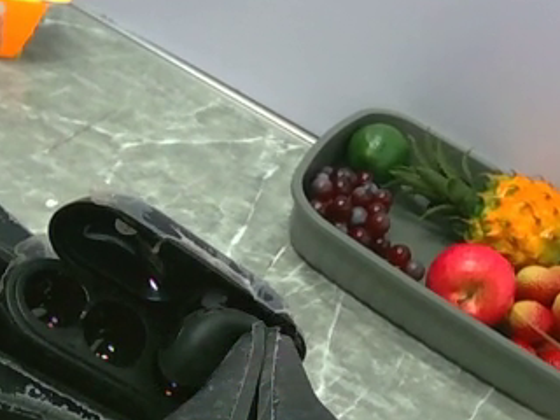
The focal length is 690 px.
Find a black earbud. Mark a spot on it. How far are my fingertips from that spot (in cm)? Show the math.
Where the fingertips would meet: pixel (264, 349), depth ≈ 14.9 cm
Black earbud: pixel (209, 333), depth ≈ 14.8 cm
Forward = object depth - fingertip depth = 14.8 - 14.9 = -0.1 cm
Right of the fingertips ≈ -1.2 cm
Down from the fingertips ≈ -0.4 cm
Straight-line distance = √(forward² + right² + down²) = √((-0.1)² + (-1.2)² + (-0.4)²) = 1.3 cm
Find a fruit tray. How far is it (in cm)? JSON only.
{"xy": [349, 263], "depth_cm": 59.1}
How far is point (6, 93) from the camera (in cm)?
65.1
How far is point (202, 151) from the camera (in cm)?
69.5
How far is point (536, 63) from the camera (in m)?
0.671
